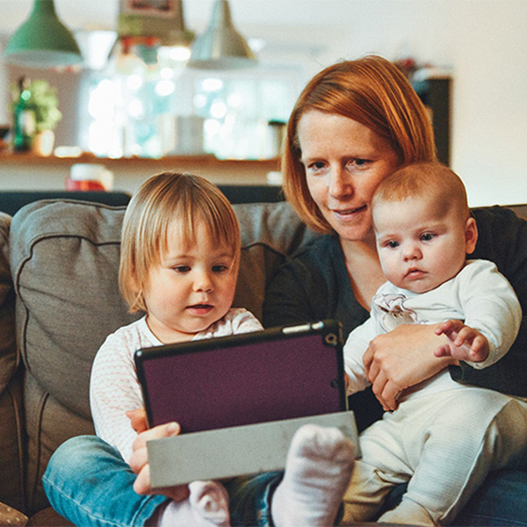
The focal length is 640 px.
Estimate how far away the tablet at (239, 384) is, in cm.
84.3
